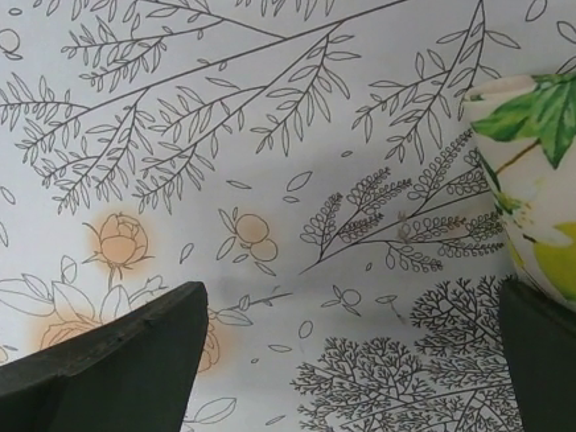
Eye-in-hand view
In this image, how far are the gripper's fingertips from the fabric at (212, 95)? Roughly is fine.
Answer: 7 centimetres
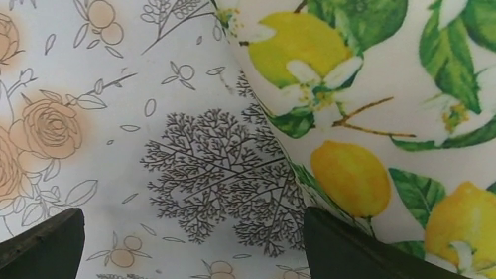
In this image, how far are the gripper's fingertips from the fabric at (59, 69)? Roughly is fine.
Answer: 8 centimetres
